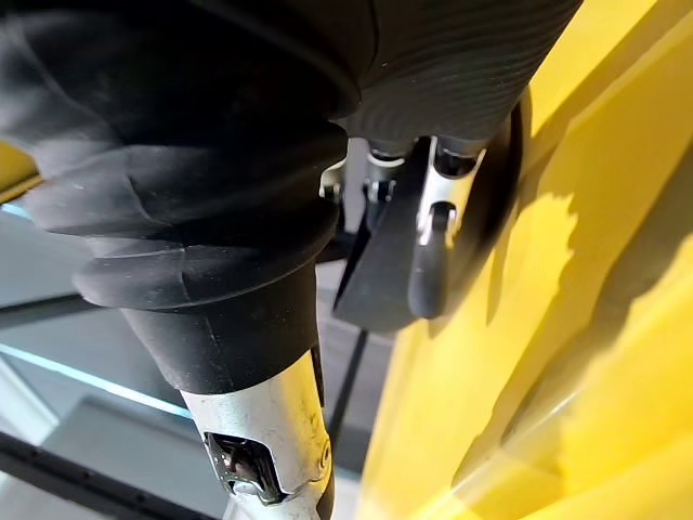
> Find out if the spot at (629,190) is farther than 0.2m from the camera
No
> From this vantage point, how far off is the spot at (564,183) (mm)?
Maybe 114mm.
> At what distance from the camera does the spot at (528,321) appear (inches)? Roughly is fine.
Its depth is about 4in.
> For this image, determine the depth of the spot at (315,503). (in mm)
It's roughly 97mm from the lens.
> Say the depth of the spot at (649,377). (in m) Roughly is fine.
The camera is 0.06m from the spot at (649,377).
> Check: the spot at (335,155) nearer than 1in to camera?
No
